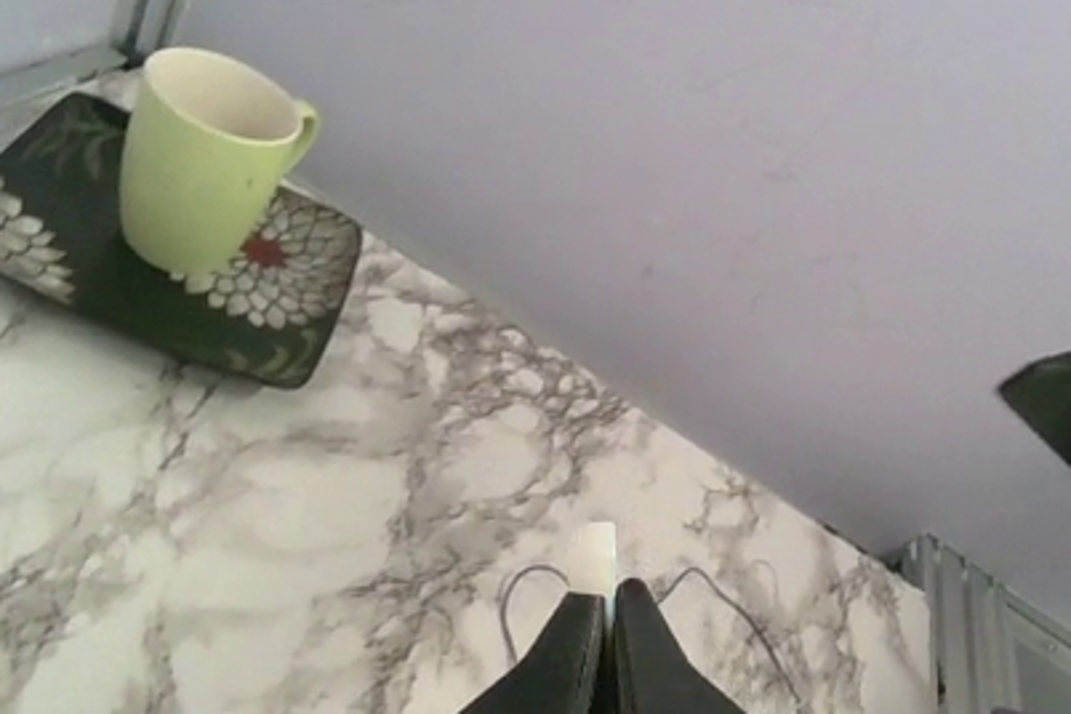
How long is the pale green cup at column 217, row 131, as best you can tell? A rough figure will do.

Around 119mm long.

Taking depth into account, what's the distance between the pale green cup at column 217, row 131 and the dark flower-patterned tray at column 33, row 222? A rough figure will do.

Looks like 125mm.

